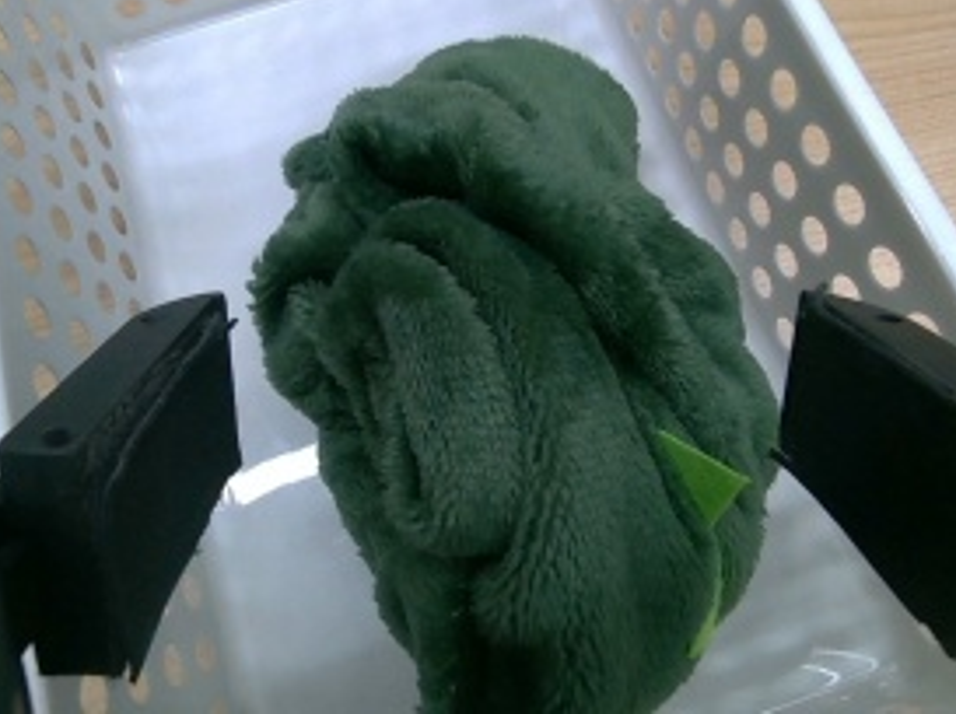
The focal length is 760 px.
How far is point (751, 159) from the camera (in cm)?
17.8
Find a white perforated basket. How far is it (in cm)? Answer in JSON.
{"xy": [169, 8], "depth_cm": 23.3}
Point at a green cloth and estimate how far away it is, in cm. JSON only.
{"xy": [495, 306], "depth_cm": 11.5}
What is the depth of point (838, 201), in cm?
15.2
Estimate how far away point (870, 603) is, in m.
0.18
